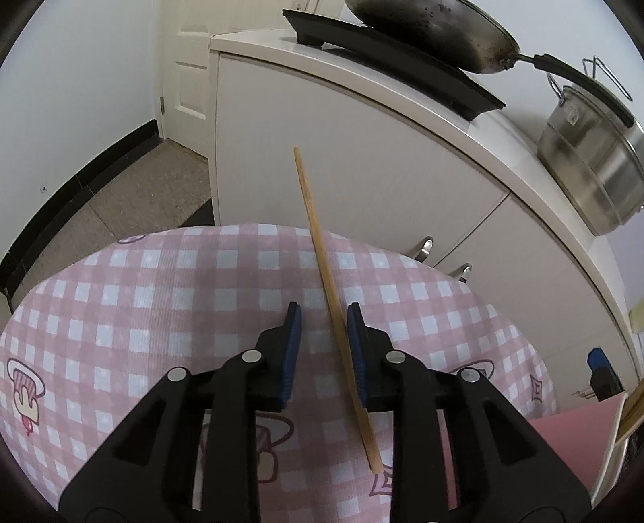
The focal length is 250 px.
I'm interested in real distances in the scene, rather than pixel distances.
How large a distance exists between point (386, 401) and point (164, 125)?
1577 mm

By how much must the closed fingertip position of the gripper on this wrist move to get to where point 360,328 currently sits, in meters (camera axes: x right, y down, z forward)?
(0.016, -0.001, -0.031)

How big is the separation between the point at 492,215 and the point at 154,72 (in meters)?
1.504

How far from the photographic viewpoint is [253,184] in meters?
0.362

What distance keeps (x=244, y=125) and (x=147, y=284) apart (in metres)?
0.255

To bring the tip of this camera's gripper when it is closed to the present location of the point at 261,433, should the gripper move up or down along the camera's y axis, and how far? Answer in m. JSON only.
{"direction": "down", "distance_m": 0.049}

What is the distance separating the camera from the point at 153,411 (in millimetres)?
48

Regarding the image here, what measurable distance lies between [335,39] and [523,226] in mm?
297

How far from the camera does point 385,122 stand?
216mm

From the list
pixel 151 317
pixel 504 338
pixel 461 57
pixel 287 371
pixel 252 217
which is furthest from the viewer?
pixel 252 217

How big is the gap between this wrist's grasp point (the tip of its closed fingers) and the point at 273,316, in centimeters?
2.7

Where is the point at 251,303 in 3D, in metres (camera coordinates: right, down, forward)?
(-0.037, 0.028, 0.121)

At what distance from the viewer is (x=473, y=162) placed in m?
0.200

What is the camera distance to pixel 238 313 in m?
0.117

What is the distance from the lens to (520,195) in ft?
0.628

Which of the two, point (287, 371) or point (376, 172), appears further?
point (376, 172)

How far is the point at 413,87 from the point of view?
22.3 cm

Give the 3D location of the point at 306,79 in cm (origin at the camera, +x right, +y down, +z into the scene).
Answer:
(-1.8, -17.5, 21.4)

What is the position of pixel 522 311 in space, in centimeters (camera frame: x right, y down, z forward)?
(30.0, 9.6, 27.8)

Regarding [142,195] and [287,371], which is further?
[142,195]

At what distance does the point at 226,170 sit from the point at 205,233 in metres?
0.274

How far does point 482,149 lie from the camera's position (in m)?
0.186

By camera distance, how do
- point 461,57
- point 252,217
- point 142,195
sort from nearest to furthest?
point 461,57
point 252,217
point 142,195

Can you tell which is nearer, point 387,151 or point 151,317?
point 151,317

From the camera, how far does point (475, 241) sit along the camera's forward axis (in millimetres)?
259

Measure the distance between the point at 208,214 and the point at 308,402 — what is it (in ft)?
3.282

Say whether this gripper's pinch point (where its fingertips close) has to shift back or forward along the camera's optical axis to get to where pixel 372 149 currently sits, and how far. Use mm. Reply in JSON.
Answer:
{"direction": "forward", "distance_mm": 112}
